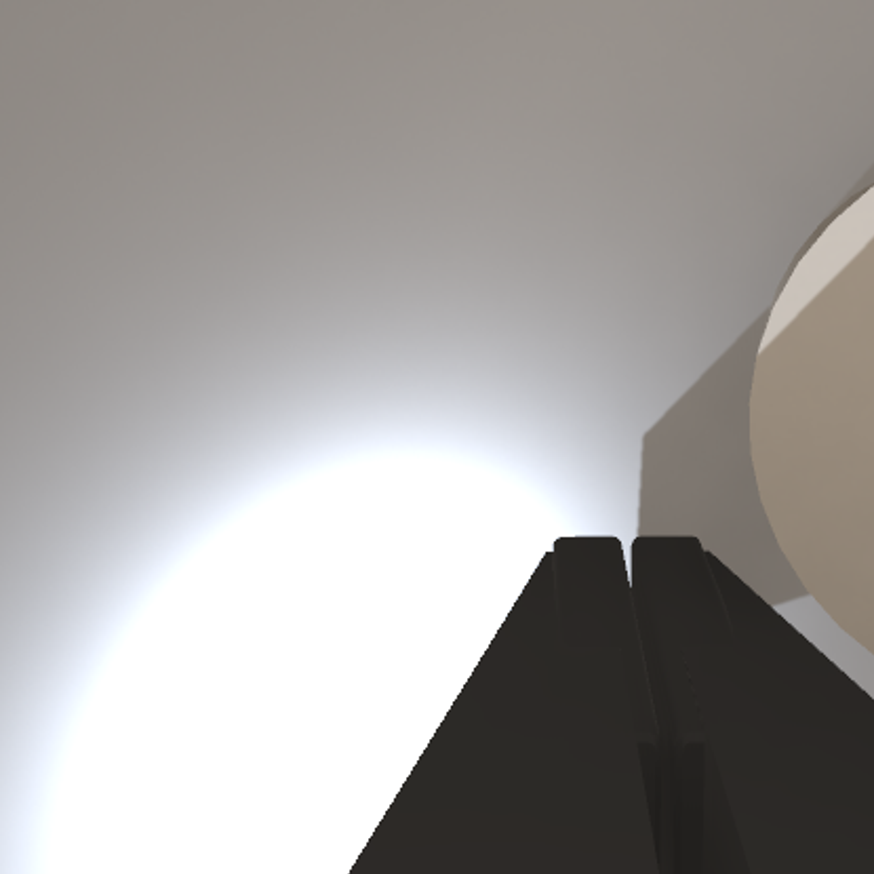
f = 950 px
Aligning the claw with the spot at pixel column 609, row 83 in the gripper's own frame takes 2 millimeters to the left and 62 millimeters up.
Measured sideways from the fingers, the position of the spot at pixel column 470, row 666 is 19 millimeters to the left.
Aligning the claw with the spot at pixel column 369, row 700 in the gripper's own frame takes 34 millimeters to the left and 23 millimeters down.
